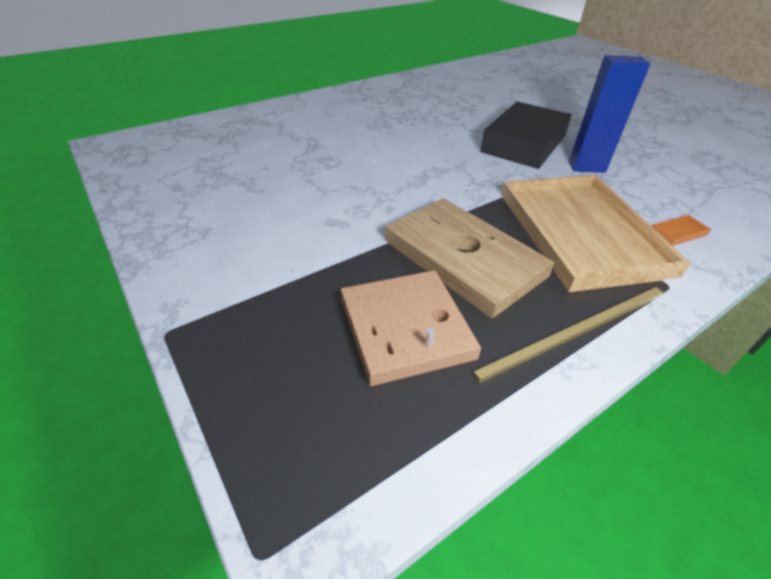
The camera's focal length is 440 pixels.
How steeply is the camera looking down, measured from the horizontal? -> 44°
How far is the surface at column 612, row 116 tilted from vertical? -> 0°
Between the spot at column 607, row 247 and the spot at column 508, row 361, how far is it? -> 25.0cm
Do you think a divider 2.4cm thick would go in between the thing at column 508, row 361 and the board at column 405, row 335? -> No
